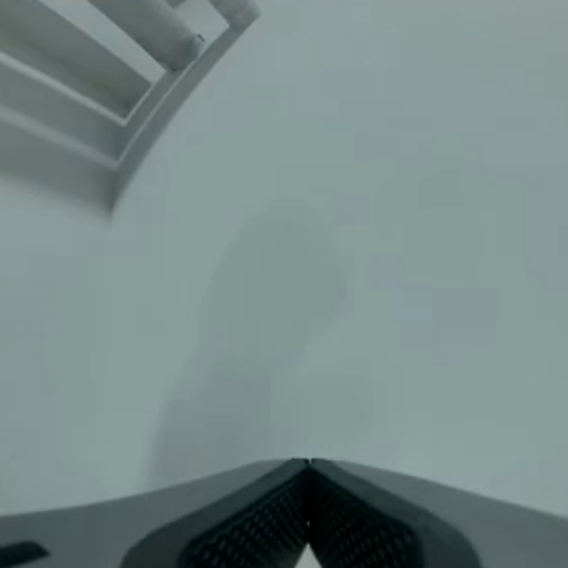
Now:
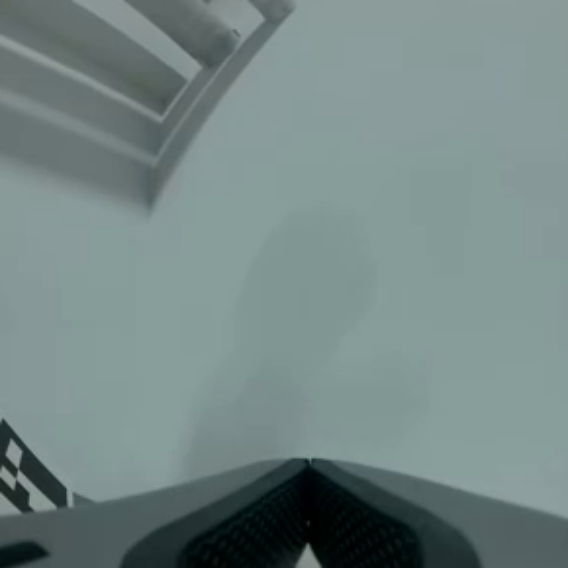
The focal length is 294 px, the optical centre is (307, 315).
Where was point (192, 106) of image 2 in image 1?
[155, 110]
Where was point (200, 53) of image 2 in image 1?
[165, 58]
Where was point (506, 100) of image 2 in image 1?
[455, 107]
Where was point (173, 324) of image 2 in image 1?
[134, 328]
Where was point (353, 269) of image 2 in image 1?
[305, 272]
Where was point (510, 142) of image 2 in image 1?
[457, 147]
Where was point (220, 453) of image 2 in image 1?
[182, 456]
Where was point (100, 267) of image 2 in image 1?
[62, 272]
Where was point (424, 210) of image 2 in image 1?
[372, 214]
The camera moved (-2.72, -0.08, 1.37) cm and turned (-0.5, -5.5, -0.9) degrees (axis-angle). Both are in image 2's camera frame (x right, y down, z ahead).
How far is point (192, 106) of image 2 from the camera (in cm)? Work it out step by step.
Match in image 1: (155, 110)
Lens distortion: too large to triangulate
Estimated depth ≈ 70.6 cm
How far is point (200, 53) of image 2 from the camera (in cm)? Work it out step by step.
Match in image 1: (165, 58)
Lens distortion: too large to triangulate
Estimated depth ≈ 64.1 cm
